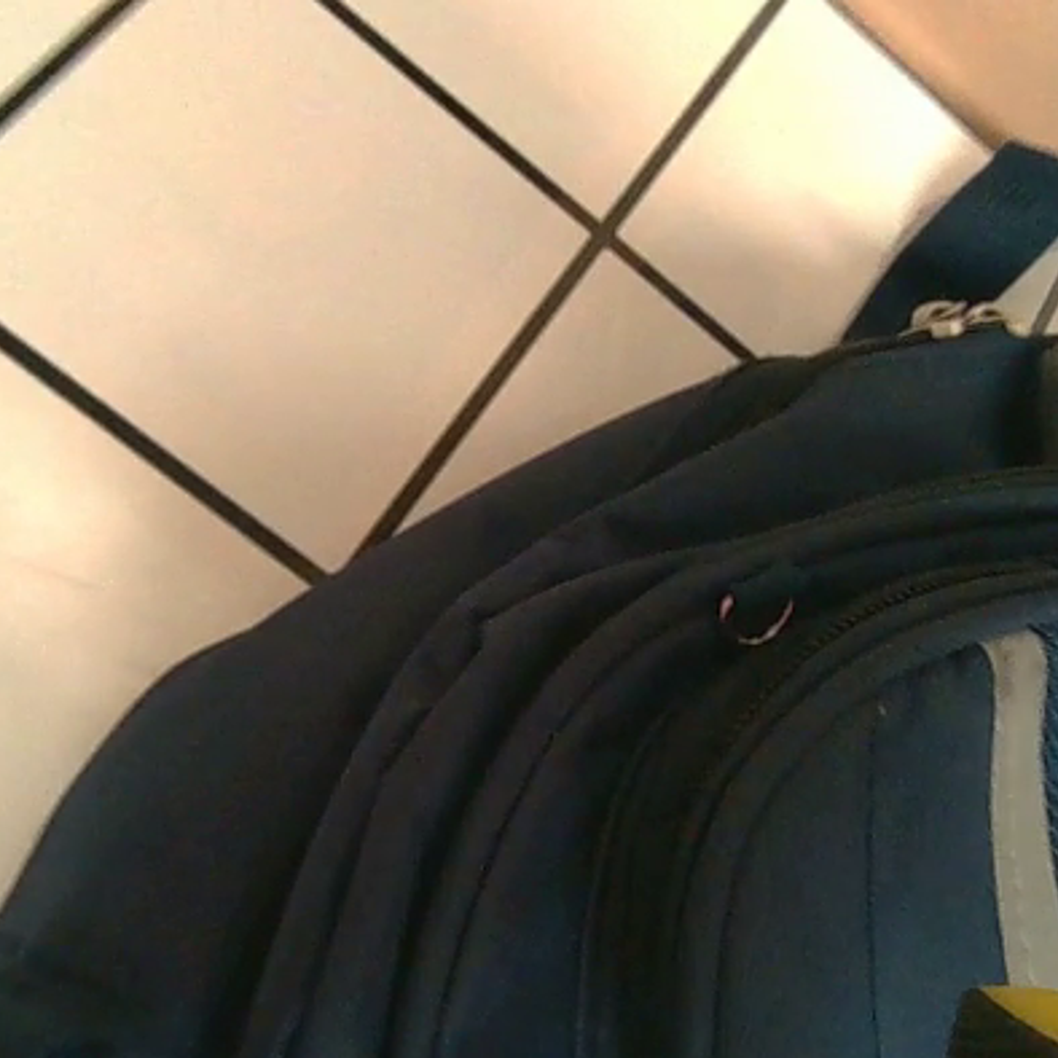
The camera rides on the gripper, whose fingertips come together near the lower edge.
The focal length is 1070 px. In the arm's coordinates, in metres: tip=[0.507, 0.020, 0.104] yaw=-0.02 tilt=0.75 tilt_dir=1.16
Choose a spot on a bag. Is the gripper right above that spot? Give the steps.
Bag: pixel (519, 919)
Going straight down, the gripper lands at: (320, 987)
Error right in the picture ≈ 0.026 m
Error up in the picture ≈ 0.009 m
Picture right, in the arm's axes = (cos(yaw), sin(yaw)) = (cos(-0.02), sin(-0.02)) = (1.000, -0.020)
Picture up, in the arm's axes = (-sin(yaw), cos(yaw)) = (0.020, 1.000)
Move = error right × picture right + error up × picture up = 0.026 × (1.000, -0.020) + 0.009 × (0.020, 1.000) = (0.026, 0.008) m
Target = tip + move = (0.507, 0.020) + (0.026, 0.008) = (0.533, 0.028) m
Distance to move = √(0.026² + 0.008²) = 0.027 m
Lined up (within 0.02 m)? 0.027 ≥ 0.02, so no
